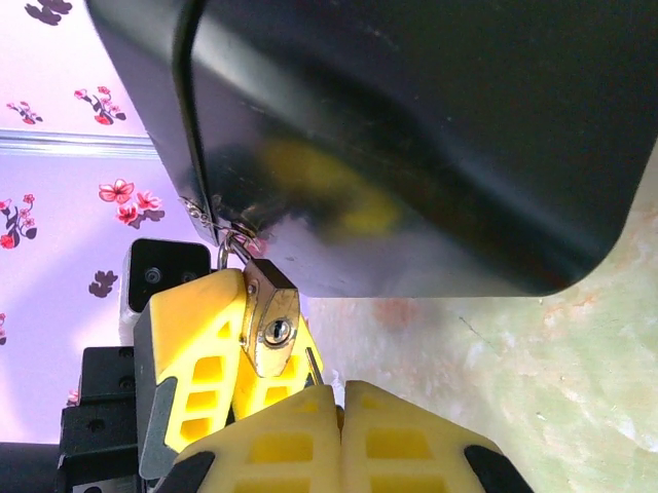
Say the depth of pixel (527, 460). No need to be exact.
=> ~0.20 meters
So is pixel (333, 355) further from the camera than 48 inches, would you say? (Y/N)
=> N
